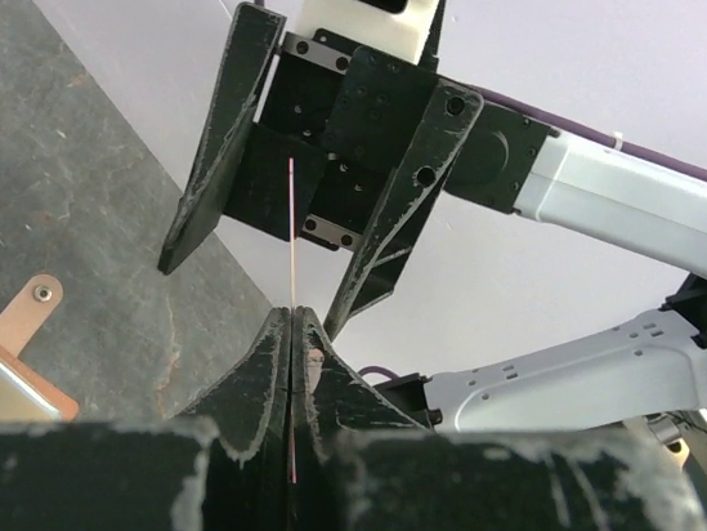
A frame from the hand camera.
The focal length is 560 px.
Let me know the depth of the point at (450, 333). 75.9 cm
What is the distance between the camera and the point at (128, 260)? 46.2 cm
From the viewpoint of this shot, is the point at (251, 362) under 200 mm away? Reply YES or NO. YES
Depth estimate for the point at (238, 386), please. 9.1 cm
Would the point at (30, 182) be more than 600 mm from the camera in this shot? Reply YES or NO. NO
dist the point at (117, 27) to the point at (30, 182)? 30.4 cm
